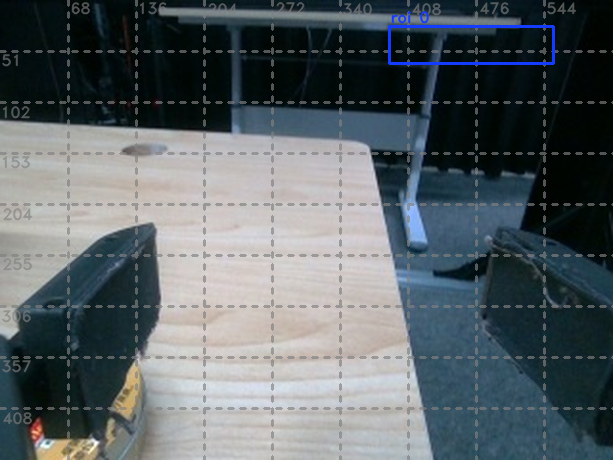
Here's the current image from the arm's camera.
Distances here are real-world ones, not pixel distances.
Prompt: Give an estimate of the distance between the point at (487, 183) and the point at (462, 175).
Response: Roughly 0.14m in a straight line.

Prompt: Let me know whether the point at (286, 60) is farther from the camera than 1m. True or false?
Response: true

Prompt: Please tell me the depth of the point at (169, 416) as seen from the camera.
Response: Estimated at 0.16m.

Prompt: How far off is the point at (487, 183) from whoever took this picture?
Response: It's roughly 2.21m from the lens.

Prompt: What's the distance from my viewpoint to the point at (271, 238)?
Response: I'd estimate 0.29m.

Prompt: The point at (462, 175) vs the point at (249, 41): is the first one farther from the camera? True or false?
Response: true

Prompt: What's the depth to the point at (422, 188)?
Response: About 2.09m from the camera.

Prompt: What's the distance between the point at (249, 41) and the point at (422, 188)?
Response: 1.06m

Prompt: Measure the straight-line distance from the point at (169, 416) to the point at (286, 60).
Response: Roughly 1.80m.

